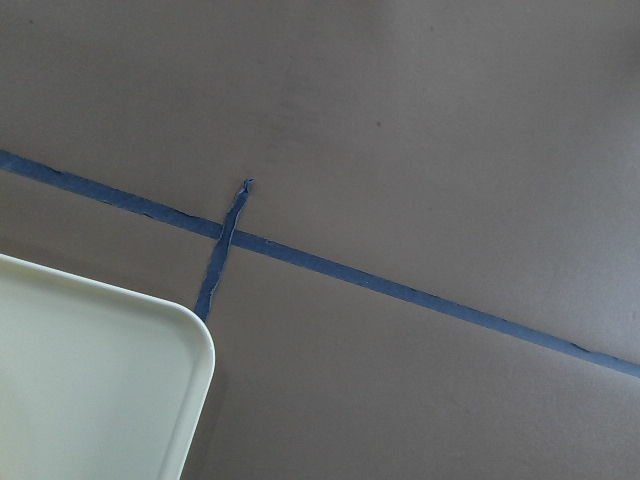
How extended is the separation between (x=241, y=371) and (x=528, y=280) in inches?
9.07

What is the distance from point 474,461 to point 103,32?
14.78 inches

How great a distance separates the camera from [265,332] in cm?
29.3

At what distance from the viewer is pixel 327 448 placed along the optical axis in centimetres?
29.9

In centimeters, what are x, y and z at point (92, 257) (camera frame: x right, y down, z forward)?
(-13.0, 0.8, 26.4)

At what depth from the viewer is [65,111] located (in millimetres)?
267

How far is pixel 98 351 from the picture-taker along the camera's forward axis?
25.8 centimetres

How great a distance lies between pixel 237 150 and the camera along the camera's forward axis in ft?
0.98

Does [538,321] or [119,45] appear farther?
[538,321]

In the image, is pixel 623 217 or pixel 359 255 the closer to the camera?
pixel 359 255

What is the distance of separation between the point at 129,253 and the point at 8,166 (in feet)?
0.26

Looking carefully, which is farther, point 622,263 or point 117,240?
point 622,263

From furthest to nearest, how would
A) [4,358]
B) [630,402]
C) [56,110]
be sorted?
[630,402]
[56,110]
[4,358]

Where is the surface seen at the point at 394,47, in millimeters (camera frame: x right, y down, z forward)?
(55, -144, 343)

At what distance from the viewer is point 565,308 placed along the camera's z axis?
0.37 m

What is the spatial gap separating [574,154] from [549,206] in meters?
0.06

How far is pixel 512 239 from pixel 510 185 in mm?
43

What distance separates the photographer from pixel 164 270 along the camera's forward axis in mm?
276

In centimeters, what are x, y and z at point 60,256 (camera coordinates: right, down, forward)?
(-14.5, 0.8, 25.9)

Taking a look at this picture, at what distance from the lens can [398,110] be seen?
1.113 feet

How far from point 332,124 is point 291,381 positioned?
0.570ft

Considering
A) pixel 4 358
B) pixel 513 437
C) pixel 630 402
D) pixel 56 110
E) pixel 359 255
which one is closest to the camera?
pixel 4 358

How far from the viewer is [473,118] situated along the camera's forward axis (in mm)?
361
